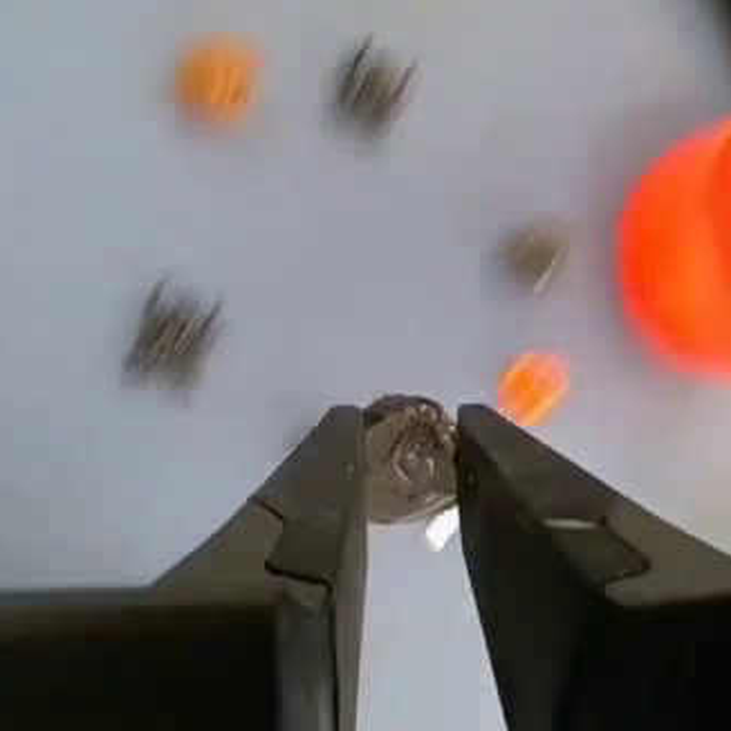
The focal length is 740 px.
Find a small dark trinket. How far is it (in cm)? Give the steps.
Location: (180, 326)
Edges: (156, 377), (190, 297)
Span in pixels = √((190 − 156)² + (377 − 297)²) = 87 px
True span ≈ 2.7 cm
Depth = focal length × true span ÷ span in pixels = 740 × 2.7 ÷ 87 = 23.0 cm
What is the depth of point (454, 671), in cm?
27.4
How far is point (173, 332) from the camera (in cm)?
22.4
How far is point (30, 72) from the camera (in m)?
0.21
